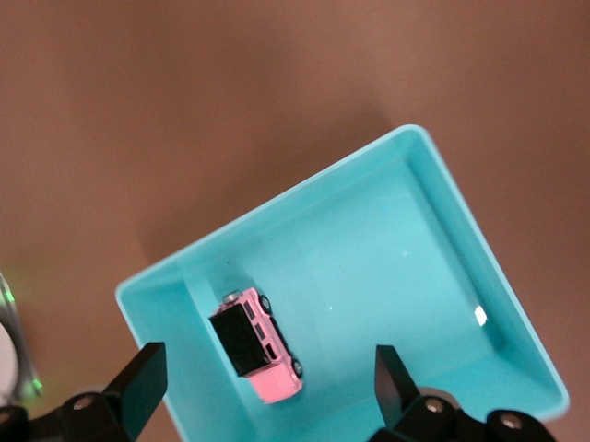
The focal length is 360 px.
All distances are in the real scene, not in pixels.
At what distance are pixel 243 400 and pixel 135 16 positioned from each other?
0.484 m

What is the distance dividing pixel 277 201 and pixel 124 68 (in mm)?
304

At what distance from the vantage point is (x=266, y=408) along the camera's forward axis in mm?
410

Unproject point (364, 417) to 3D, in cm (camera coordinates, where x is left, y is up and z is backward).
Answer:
(-6.8, -19.7, -35.7)

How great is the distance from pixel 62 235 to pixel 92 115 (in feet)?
0.543

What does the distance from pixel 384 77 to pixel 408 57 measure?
0.030 metres

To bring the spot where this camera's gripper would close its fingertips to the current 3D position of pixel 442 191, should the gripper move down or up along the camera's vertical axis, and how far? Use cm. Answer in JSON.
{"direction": "up", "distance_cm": 8.6}

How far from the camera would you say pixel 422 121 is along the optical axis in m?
0.360

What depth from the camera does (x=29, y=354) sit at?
0.499m

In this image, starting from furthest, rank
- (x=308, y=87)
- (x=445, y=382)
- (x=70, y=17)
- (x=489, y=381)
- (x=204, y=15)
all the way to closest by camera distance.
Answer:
(x=70, y=17)
(x=204, y=15)
(x=308, y=87)
(x=445, y=382)
(x=489, y=381)

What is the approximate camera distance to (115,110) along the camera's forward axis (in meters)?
0.447

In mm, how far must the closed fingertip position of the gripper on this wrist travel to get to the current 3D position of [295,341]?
248

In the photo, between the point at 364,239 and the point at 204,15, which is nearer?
the point at 364,239

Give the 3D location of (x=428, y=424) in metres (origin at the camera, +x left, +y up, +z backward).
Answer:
(-0.035, -0.055, -0.095)

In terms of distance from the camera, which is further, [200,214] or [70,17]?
[70,17]

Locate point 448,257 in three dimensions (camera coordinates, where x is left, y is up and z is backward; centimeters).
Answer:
(-15.2, -3.5, -35.8)

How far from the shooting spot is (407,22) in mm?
359

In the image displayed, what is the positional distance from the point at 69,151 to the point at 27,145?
7.2cm

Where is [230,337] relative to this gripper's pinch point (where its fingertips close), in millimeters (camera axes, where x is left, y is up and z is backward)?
(58, -58, -200)

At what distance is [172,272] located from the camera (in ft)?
1.212

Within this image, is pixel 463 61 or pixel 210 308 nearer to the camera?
pixel 463 61

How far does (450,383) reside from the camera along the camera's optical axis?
34.3 centimetres

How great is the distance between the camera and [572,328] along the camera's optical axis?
336mm

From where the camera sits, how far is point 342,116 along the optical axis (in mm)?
379

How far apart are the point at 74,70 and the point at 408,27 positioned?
416mm

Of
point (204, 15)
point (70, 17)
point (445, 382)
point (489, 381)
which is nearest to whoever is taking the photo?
point (489, 381)

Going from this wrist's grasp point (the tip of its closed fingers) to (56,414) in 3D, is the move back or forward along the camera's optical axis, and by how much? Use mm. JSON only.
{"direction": "back", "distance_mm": 62}
